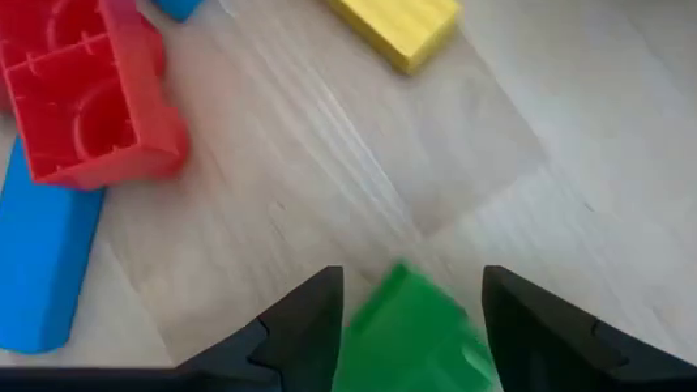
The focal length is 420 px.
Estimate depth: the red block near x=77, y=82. 12.1 cm.
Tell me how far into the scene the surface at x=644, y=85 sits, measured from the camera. 13.6 cm.
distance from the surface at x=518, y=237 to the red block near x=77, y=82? 13.9 cm.
